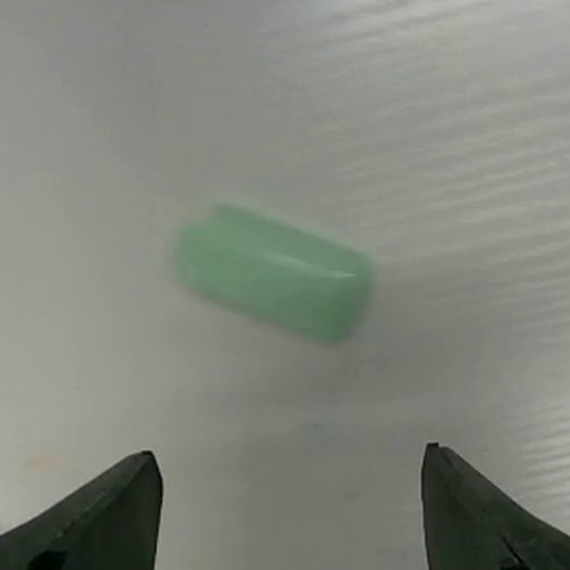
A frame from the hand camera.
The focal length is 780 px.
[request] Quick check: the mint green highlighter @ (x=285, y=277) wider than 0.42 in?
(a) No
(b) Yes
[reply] b
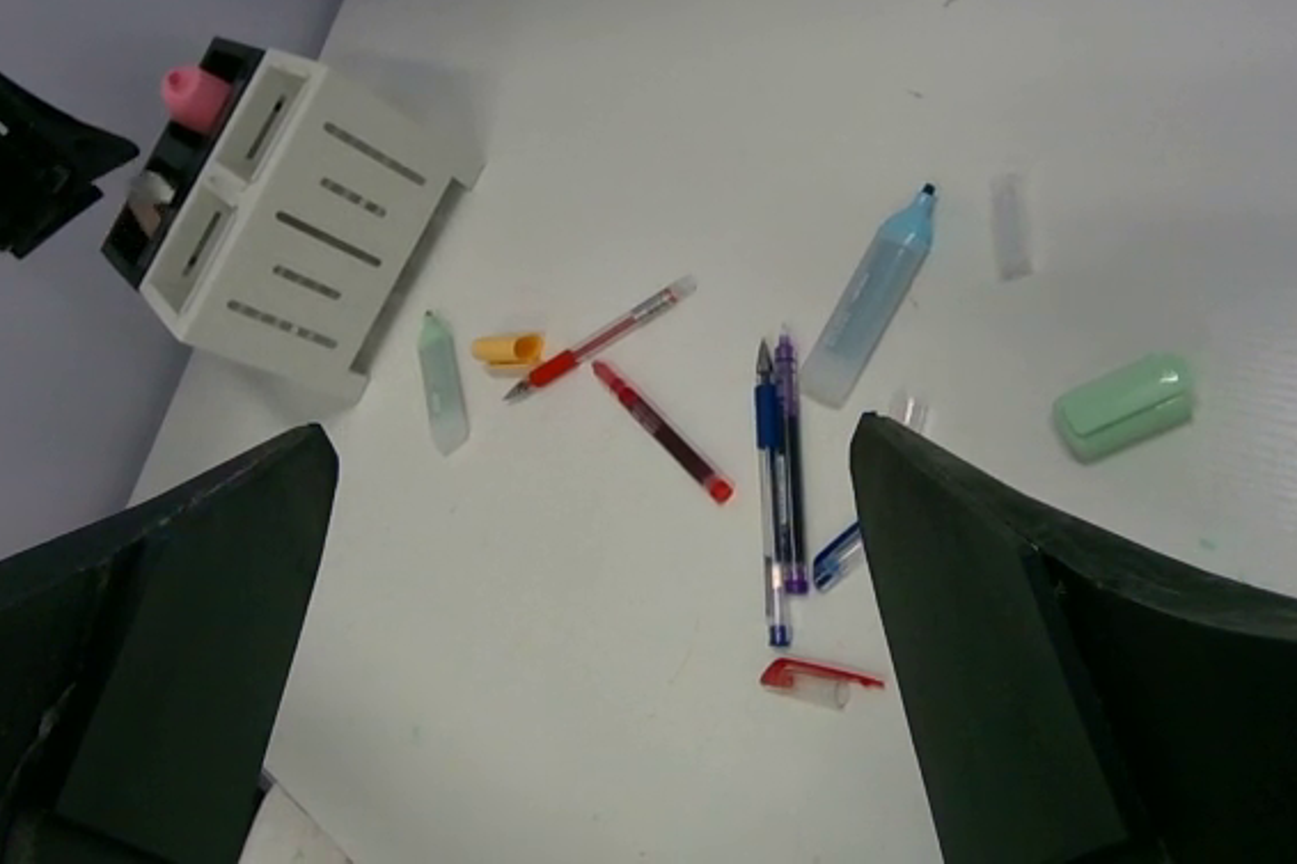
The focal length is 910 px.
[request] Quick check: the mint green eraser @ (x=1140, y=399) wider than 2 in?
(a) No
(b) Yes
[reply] a
